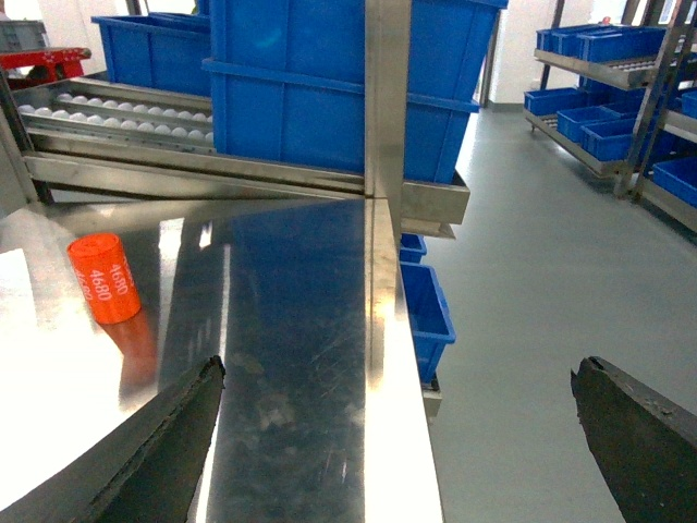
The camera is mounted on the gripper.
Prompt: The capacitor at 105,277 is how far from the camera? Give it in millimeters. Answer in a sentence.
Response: The capacitor at 105,277 lies at roughly 423 mm from the camera.

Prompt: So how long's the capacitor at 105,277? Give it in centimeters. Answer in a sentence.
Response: Measured along its longest side, the capacitor at 105,277 is about 9.4 cm.

